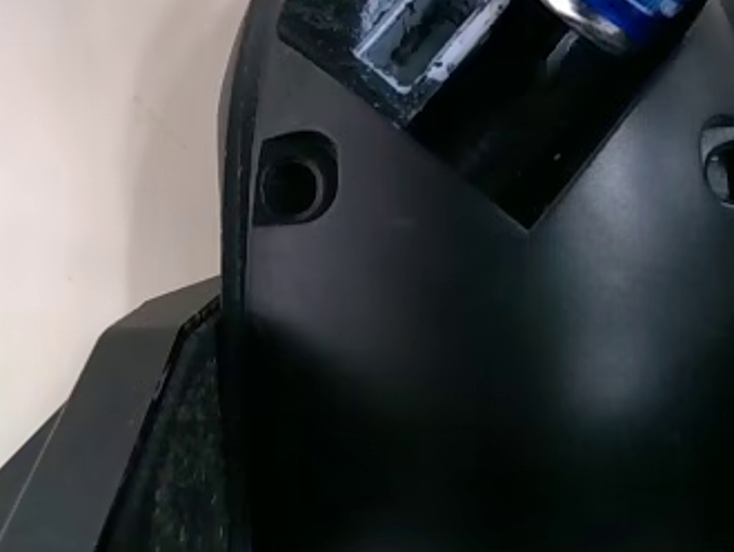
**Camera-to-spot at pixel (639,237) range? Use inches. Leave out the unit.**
3.1

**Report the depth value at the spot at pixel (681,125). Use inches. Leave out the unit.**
3.1

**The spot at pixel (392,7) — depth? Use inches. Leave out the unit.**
3.1

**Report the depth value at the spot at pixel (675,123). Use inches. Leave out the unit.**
3.1

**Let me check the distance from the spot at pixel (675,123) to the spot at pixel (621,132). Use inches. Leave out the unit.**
0.2

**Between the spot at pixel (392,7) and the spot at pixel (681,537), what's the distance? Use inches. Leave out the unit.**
2.2

